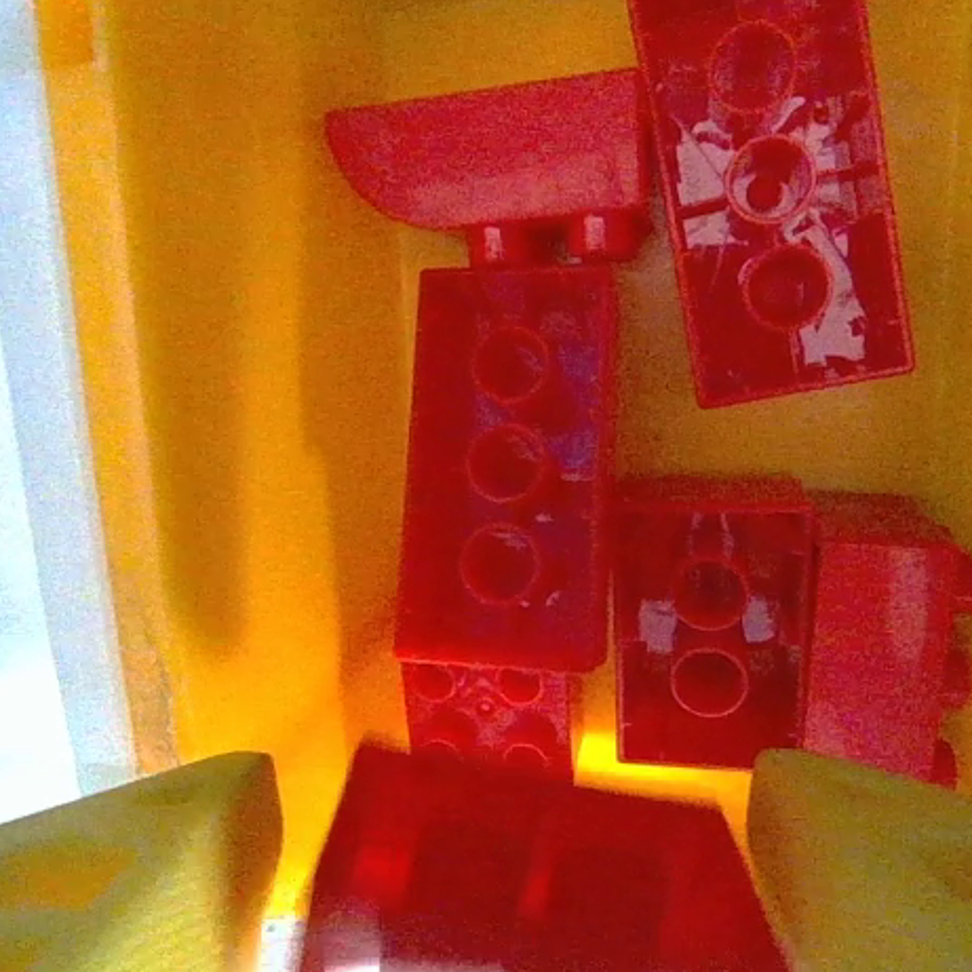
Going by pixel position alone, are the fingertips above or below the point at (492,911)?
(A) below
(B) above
B
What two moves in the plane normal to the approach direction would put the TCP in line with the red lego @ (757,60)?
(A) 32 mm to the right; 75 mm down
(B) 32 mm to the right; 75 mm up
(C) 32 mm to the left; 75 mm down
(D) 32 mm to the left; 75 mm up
B
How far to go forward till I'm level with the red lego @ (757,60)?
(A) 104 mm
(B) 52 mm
B
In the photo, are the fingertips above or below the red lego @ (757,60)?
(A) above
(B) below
B
